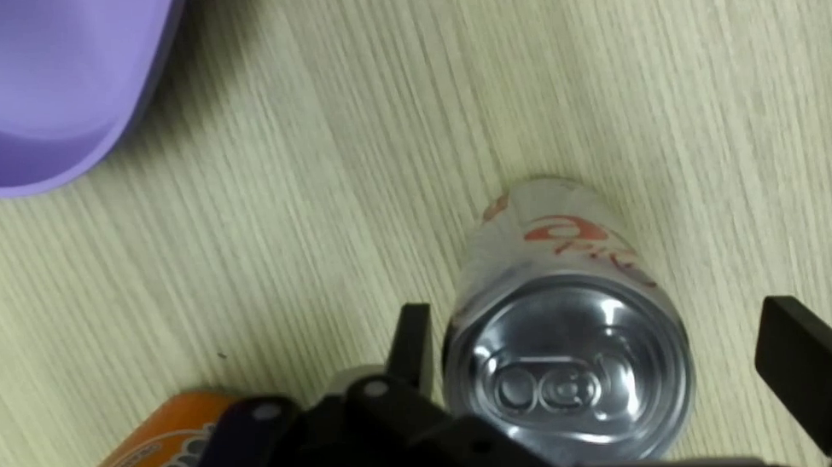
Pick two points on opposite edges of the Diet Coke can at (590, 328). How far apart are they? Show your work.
True size ≈ 5.4 cm
Edges: (456, 297), (690, 352)
Size in the image = √((690 − 456)² + (352 − 297)²) = 240 px
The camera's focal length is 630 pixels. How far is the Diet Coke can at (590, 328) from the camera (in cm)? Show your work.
Depth = focal length × true size ÷ size in the image = 630 × 5.4 ÷ 240 = 14.2 cm
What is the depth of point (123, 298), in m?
0.25
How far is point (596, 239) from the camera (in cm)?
15.0
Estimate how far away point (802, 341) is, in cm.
13.9
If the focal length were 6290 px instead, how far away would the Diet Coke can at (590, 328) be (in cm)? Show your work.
Depth = focal length × true size ÷ size in the image = 6290 × 5.4 ÷ 240 = 141.5 cm
